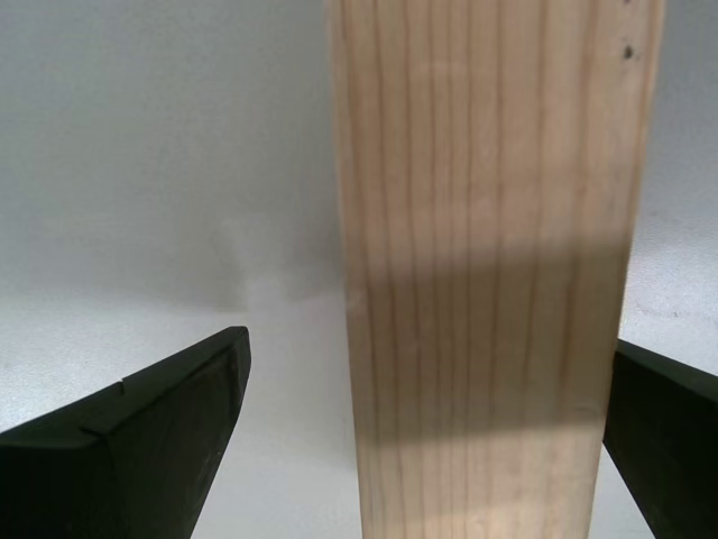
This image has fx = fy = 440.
**Question:** i need the depth for point (310, 307)
(in cm)
**Answer:** Somewhere near 12.3 cm.

**Question:** For this image, determine the depth of point (497, 209). (in cm)
**Answer:** The depth is 5.3 cm.

**Question:** Point (635, 330) — depth in cm?
**Answer:** Close to 12.6 cm.

**Question:** Quick one: depth of point (659, 166) in cm?
**Answer:** I'd estimate 11.1 cm.

**Question:** Depth of point (93, 256) from the viewer in cm?
**Answer:** Estimated at 11.9 cm.

